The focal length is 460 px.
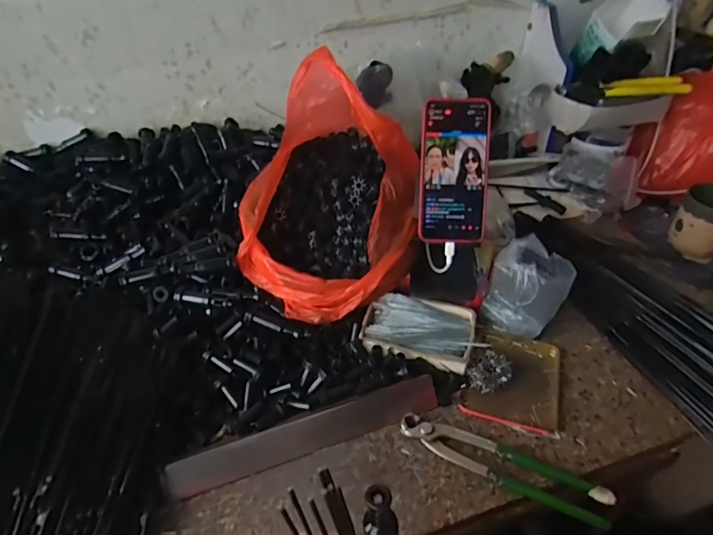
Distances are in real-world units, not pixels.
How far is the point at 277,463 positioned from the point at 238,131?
21.23 inches

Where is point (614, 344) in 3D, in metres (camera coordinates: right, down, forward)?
(0.310, 0.092, 0.549)

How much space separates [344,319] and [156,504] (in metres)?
0.262

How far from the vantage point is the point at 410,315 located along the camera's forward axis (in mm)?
564

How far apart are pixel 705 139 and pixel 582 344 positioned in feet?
1.500

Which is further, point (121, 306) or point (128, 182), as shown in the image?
point (128, 182)

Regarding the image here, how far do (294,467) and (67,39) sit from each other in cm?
65.2

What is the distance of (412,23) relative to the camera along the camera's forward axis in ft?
2.573

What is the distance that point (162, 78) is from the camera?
724 mm

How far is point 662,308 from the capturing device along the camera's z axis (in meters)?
0.559

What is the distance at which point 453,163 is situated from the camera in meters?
0.540

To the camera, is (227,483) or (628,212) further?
(628,212)

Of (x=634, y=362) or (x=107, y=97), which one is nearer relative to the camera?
(x=634, y=362)

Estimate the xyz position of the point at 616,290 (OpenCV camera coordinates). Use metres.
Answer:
(0.335, 0.030, 0.592)

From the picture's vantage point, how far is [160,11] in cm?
66.9

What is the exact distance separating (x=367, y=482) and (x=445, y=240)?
0.281 m

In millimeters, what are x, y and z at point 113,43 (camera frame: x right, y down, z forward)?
(-349, -321, 677)

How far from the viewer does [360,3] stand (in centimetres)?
74.9

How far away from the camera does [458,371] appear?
51.0cm

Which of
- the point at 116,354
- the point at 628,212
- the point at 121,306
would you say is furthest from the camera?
the point at 628,212

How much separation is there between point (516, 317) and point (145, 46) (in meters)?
0.649

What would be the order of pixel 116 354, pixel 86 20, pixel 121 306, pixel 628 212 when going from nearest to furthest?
pixel 116 354
pixel 121 306
pixel 86 20
pixel 628 212

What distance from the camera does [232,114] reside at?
78.3 cm
